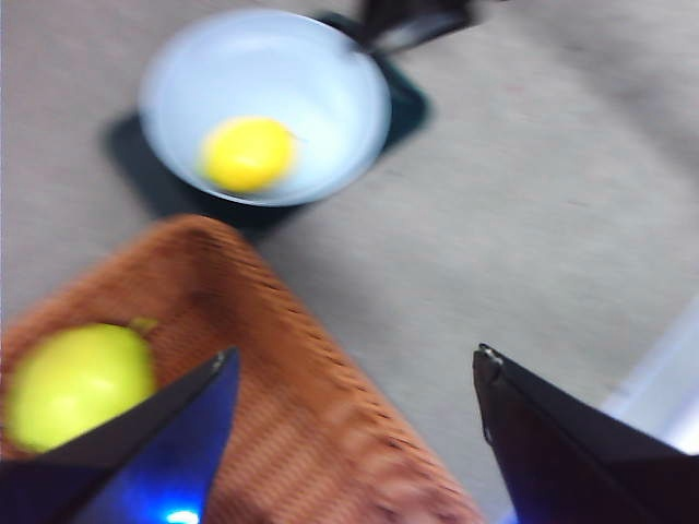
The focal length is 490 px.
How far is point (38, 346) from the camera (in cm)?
30.2
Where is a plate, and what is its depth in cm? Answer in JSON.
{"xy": [316, 97], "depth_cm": 47.9}
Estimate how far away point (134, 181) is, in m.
0.431
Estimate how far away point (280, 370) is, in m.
0.364
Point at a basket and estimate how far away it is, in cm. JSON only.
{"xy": [285, 381], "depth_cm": 36.4}
